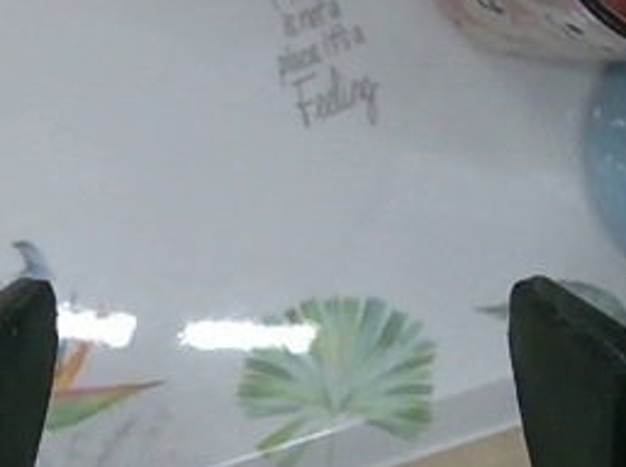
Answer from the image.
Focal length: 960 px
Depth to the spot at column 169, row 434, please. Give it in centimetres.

It's roughly 34.3cm from the lens.

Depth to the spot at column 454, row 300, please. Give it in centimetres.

It's roughly 34.3cm from the lens.

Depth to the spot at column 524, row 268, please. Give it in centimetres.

It's roughly 34.3cm from the lens.

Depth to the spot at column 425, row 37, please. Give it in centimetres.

It's roughly 32.2cm from the lens.

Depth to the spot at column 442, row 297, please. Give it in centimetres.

It's roughly 34.2cm from the lens.

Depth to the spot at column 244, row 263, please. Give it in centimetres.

It's roughly 33.2cm from the lens.

